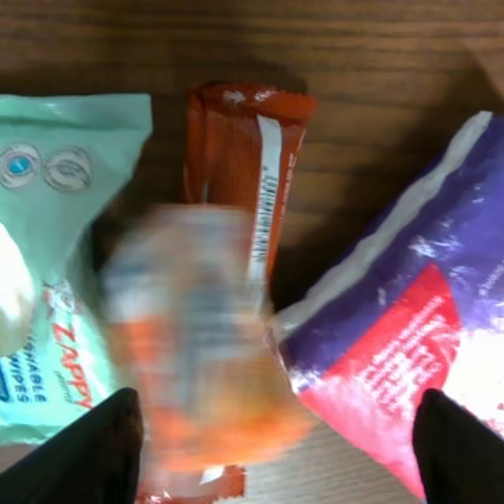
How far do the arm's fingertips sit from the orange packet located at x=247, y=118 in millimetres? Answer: 102
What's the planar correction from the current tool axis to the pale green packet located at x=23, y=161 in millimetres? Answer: left by 73, up by 38
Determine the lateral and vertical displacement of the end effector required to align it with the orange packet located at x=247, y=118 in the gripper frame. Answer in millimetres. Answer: left by 10, up by 45
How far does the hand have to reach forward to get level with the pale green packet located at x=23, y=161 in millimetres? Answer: 58
